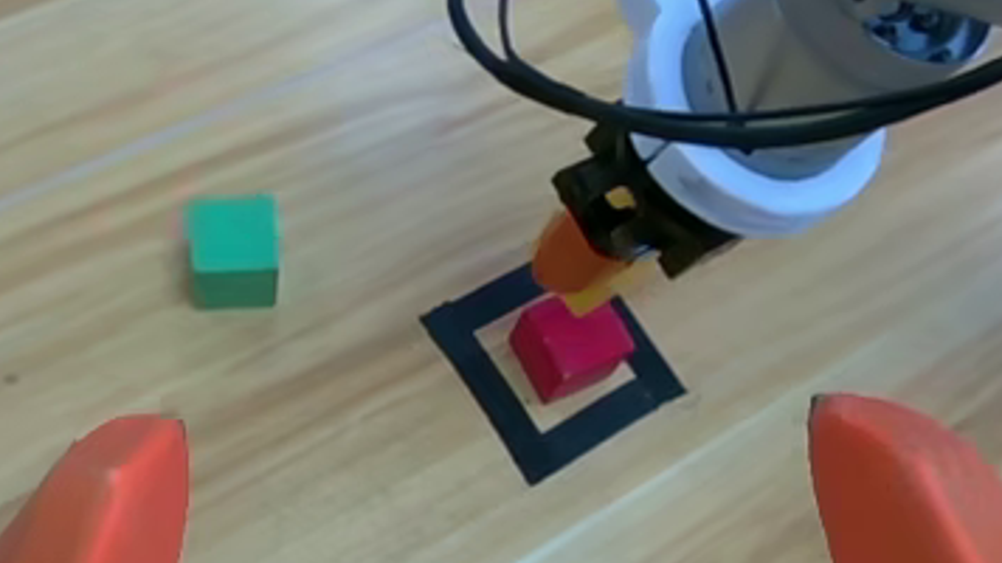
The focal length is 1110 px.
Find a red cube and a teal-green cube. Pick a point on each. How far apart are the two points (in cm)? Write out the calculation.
Red cube: at (564, 347), depth ≈ 53.3 cm
Teal-green cube: at (232, 232), depth ≈ 52.2 cm
Difference in the image plane ≈ 16.6 cm
Depth difference = 53.3 - 52.2 = 1.1 cm
Distance = sqrt(difference in the image plane^2 + depth difference^2) = sqrt(16.6^2 + 1.1^2) = 16.6 cm
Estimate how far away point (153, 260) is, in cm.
55.4
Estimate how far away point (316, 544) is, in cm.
51.3
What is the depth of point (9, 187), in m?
0.556
